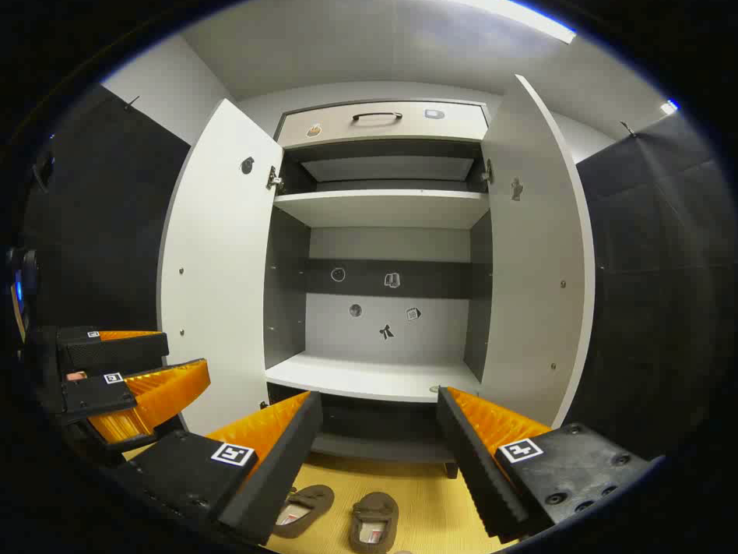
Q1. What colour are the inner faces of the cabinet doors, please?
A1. The inner faces of the cabinet doors are white.

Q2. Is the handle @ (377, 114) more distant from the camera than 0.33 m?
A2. yes

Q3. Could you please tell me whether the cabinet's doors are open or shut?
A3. They are open.

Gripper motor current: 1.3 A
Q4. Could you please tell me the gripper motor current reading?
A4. 1.3 A

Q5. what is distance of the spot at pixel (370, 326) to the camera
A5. about 0.734 m

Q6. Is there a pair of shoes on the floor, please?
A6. Yes, there is.

